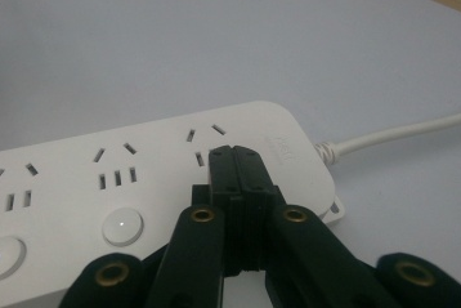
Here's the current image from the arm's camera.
**Question:** In this image, is the round button at (122, 223) narrower than 4 centimetres?
**Answer:** Yes

**Question:** From where this photo was taken, how far away is the power strip at (44, 206)? No need to be exact.
**Answer:** Approximately 11 centimetres

